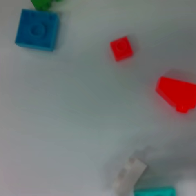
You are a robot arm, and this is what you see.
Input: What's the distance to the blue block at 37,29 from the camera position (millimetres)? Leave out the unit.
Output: 219
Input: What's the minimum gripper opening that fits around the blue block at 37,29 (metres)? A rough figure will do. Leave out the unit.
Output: 0.03
